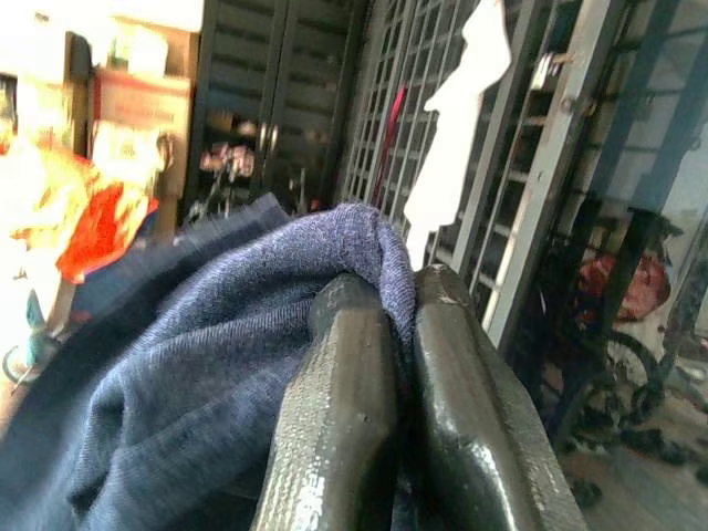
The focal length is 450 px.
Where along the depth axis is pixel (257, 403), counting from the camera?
0.088 metres.
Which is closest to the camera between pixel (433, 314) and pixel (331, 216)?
Pixel (433, 314).
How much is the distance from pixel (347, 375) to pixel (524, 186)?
1.035 metres.
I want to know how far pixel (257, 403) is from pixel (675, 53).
1.039 metres.
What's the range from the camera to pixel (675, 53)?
0.827 metres.
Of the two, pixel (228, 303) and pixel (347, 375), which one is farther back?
Pixel (228, 303).
